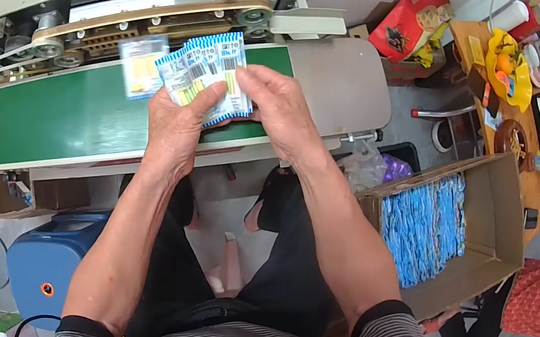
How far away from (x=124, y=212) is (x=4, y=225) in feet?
3.451

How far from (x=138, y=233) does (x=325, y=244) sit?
0.223m

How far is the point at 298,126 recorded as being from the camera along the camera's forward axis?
12.93 inches

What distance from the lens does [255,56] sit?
1.801ft

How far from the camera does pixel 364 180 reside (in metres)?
0.885

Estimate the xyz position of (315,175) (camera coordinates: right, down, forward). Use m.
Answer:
(0.053, 0.009, 0.346)

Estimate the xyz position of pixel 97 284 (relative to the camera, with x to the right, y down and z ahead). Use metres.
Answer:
(-0.183, 0.137, 0.276)

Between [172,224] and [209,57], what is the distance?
34.3 centimetres

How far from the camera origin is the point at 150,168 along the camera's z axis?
0.996 ft

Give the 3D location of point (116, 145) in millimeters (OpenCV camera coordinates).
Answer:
(-222, -31, 394)

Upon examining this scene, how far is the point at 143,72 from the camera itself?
0.374 m

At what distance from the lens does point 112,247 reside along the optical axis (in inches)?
11.38

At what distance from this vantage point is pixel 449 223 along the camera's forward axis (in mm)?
844

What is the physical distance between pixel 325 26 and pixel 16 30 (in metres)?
0.468

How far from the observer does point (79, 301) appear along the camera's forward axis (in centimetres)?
26.7

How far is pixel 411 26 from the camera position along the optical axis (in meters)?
0.880

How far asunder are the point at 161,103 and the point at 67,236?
534 millimetres
